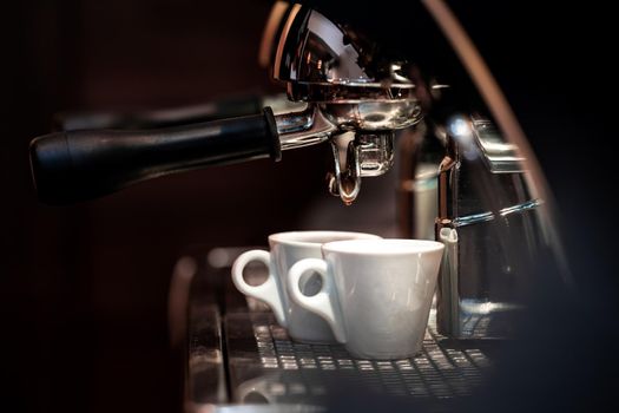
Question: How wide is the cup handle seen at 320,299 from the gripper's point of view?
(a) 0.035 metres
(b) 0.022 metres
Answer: (b) 0.022 metres

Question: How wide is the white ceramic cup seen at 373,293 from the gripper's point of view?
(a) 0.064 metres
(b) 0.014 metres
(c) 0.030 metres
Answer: (a) 0.064 metres

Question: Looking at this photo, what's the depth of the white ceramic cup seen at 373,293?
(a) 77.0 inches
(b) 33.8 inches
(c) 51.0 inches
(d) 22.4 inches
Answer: (b) 33.8 inches

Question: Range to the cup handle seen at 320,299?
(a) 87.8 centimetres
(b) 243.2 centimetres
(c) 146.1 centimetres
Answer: (a) 87.8 centimetres

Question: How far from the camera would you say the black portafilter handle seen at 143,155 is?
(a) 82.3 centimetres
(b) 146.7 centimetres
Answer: (a) 82.3 centimetres

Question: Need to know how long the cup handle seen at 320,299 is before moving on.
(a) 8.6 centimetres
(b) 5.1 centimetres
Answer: (b) 5.1 centimetres

